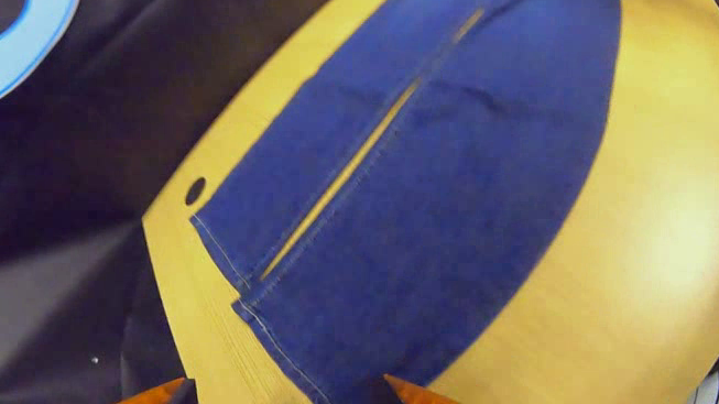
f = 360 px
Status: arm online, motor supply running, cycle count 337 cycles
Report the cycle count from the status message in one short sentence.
The cycle count is 337 cycles.

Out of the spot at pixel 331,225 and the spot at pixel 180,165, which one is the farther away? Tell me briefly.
It's the spot at pixel 180,165.

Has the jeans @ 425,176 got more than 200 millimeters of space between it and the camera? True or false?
True

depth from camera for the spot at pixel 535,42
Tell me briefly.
Around 282 millimeters.

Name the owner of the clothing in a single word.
Unknown

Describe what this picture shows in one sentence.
A pair of blue pants lies spread out on a light wooden surface, with dark material to the left and two orange-tipped gripper fingers at the bottom edge.

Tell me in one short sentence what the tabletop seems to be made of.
It seems to be made of wood.

